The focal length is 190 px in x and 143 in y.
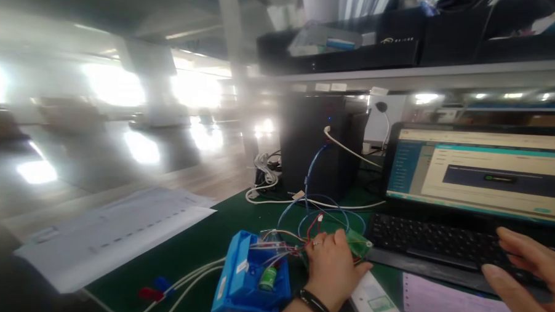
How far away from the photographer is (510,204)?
1.079 ft

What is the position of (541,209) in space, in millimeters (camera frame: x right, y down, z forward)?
(535, 143, 305)

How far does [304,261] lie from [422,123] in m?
0.435

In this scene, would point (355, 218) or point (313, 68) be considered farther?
point (355, 218)

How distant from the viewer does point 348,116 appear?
1.537 feet

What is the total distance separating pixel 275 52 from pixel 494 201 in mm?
647

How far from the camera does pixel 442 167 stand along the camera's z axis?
38.0 centimetres

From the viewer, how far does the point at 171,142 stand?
833.0cm

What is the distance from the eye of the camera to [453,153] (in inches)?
14.14

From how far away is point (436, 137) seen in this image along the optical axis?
37.2 cm

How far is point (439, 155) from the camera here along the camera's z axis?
0.376 metres

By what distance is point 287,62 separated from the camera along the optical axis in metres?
0.451

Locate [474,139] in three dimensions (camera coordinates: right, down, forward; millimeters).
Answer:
(396, -46, 334)

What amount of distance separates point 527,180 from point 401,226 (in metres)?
0.276

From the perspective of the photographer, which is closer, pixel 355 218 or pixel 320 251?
pixel 320 251

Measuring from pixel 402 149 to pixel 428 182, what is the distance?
4.68 inches

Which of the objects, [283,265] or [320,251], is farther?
[283,265]

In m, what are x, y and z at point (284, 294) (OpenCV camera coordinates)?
(0.011, 0.269, 0.274)

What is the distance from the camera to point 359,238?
36.1 cm

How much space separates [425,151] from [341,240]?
1.026ft

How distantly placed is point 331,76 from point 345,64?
0.145 feet
